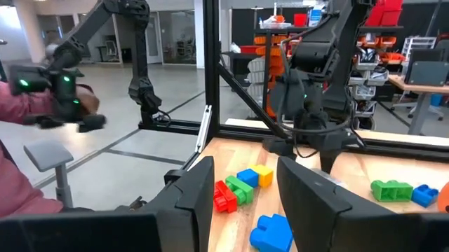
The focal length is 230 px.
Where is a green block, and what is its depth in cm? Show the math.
Location: (393, 191)
Endpoints: (391, 180), (392, 201)
Size in pixels = sqrt((392 - 391)^2 + (201 - 180)^2) = 21 px
Physical size ≈ 4.0 cm
Distance = focal length * physical size / size in pixels = 230 * 4.0 / 21 = 43.8 cm
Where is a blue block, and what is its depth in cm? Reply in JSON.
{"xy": [424, 195], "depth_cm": 43.5}
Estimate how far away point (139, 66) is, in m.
0.713
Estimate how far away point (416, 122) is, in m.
2.172
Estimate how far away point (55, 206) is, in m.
0.725
